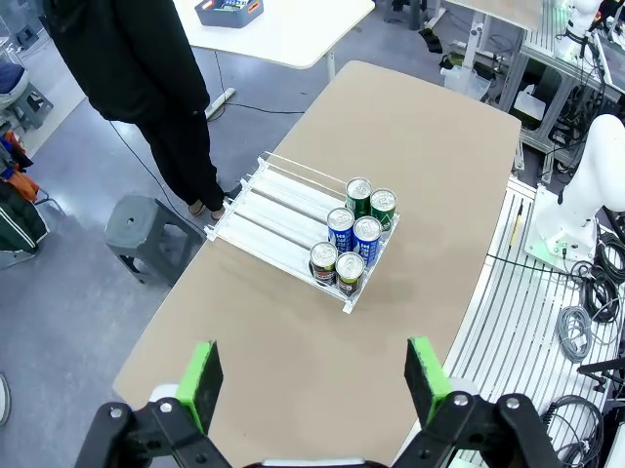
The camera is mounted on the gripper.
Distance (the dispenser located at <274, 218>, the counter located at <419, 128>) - 474 mm
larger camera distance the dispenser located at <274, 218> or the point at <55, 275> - The point at <55, 275>
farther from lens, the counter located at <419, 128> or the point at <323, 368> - The counter located at <419, 128>
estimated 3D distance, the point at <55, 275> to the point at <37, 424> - 961 mm
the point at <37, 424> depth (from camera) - 1359 mm
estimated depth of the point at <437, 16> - 2623 mm
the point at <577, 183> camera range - 681 mm
